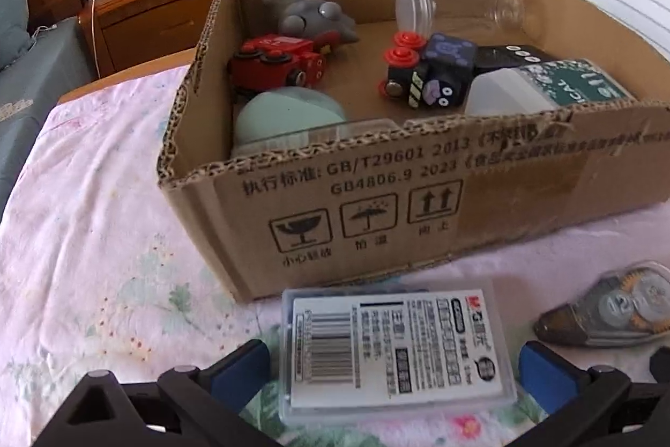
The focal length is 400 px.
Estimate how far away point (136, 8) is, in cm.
68.5
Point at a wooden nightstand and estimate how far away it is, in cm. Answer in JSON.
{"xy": [148, 21], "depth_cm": 73.1}
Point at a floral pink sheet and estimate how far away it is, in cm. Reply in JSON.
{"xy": [97, 278], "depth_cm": 16.6}
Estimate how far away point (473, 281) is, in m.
0.164
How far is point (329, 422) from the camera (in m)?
0.136
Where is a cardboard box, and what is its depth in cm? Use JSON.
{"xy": [437, 188], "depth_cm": 13.6}
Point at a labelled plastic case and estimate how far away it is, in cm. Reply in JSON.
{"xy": [389, 350], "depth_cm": 14.5}
